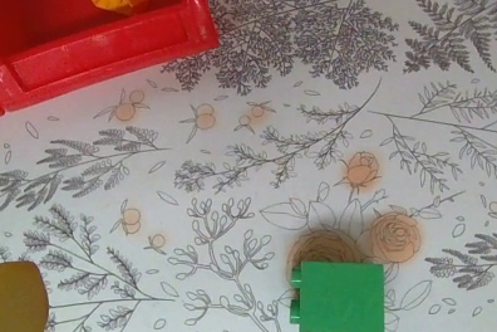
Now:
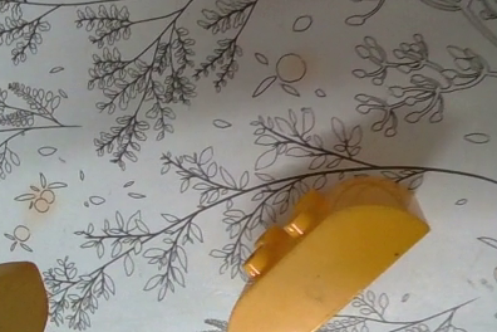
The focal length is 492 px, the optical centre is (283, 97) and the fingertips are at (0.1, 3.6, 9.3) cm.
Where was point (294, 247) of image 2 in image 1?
out of view
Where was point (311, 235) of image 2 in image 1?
out of view
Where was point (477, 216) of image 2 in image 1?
out of view
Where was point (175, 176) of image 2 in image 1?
out of view
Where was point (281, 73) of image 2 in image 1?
out of view
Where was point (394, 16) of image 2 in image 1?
[212, 320]
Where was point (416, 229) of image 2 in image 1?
out of view
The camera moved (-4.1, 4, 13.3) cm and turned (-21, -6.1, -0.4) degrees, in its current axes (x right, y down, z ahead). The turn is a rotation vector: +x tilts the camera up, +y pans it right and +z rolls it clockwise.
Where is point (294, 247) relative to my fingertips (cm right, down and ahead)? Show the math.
Match in image 1: out of view, so can't triangulate
Depth by eye ≈ 12.2 cm
Right of the camera = (x − centre x) × depth / focal length = (294 − 283) × 12.2 / 492 = 0.3 cm
Down from the camera = (y − centre y) × depth / focal length = (247 − 97) × 12.2 / 492 = 3.7 cm
Offset = (right, down, depth) − fingertips = (0.3, 3.7, 12.2) − (0.1, 3.6, 9.3) = (0.2, 0.1, 2.9) cm
Would closing now pinch that exact spot? no
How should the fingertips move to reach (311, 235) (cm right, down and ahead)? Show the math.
Match in image 1: out of view, so can't triangulate
Depth by eye ≈ 12.0 cm
Right of the camera = (x − centre x) × depth / focal length = (311 − 283) × 12.0 / 492 = 0.7 cm
Down from the camera = (y − centre y) × depth / focal length = (235 − 97) × 12.0 / 492 = 3.4 cm
Offset = (right, down, depth) − fingertips = (0.7, 3.4, 12.0) − (0.1, 3.6, 9.3) = (0.6, -0.2, 2.7) cm
Would closing now pinch that exact spot? no
